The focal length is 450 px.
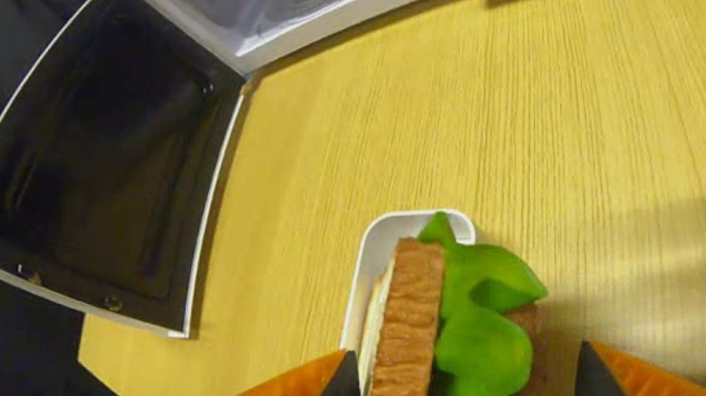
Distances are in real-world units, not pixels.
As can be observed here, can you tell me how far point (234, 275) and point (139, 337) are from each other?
0.690ft

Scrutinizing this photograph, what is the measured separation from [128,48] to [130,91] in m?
0.06

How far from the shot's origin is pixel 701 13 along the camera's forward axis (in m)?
0.21

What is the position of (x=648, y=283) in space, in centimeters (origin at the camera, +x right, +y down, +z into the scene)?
(14.9, 5.4, 18.6)

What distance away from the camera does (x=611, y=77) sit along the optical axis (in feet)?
0.81

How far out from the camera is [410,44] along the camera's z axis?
0.39m

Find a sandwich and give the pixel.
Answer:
[447, 371]

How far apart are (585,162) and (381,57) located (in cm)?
24.5

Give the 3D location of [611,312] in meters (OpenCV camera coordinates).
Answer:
(0.130, 0.071, 0.193)

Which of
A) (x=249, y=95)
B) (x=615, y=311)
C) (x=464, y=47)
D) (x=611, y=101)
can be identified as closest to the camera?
(x=615, y=311)

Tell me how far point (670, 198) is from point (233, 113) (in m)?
0.46

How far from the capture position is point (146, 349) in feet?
1.50

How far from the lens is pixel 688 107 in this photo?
7.99 inches

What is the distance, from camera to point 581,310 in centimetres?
20.5

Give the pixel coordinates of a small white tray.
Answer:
(395, 228)

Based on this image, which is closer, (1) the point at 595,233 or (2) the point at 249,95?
(1) the point at 595,233

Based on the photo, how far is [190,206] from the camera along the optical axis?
448 mm

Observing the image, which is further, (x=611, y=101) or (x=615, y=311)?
(x=611, y=101)

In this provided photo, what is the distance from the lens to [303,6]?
1.388 ft
